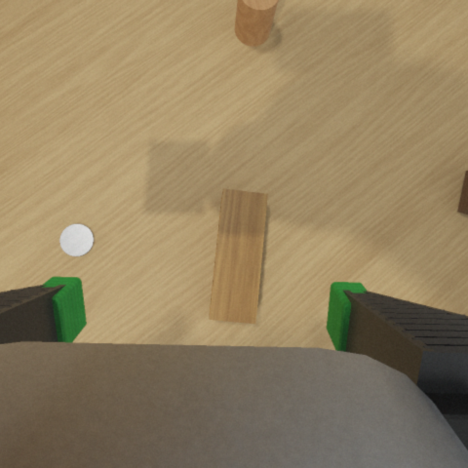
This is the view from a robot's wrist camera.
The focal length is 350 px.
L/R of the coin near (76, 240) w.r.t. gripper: left
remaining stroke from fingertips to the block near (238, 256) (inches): 4
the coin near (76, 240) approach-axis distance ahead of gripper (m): 0.13
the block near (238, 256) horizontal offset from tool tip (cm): 1 right
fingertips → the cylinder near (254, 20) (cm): 21
